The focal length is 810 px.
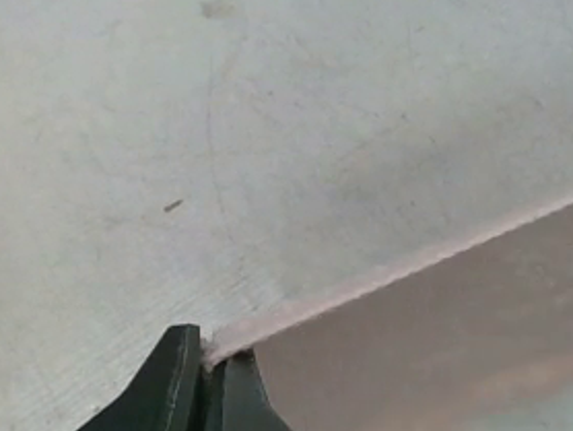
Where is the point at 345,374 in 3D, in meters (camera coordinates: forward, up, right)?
(0.451, -0.089, 0.032)

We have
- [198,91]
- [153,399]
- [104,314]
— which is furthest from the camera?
[198,91]

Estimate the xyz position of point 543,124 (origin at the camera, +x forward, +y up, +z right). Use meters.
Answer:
(0.492, 0.053, 0.151)

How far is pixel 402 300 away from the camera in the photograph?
464mm

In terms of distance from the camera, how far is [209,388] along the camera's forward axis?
113mm

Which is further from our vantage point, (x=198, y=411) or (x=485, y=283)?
(x=485, y=283)

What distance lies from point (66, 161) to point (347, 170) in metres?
0.165

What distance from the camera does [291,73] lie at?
496mm

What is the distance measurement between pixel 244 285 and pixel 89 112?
0.141 m

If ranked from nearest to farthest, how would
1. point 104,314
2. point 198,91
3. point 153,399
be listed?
point 153,399 < point 104,314 < point 198,91

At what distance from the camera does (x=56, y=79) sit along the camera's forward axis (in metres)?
0.489

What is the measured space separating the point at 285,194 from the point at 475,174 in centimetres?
11.1

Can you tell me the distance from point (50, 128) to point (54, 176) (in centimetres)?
3.0

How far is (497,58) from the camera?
1.650 ft

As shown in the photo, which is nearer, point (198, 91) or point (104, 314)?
point (104, 314)

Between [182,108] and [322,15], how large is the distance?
0.105 m

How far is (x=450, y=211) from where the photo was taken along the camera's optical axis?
47.5cm

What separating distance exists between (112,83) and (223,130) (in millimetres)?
75

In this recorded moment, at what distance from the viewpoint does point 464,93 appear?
49.6 centimetres

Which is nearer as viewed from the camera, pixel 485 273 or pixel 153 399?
pixel 153 399

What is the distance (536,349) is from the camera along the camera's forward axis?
455 mm

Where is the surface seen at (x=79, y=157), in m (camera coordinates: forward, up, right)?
(0.476, 0.034, -0.123)

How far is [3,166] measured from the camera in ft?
1.550
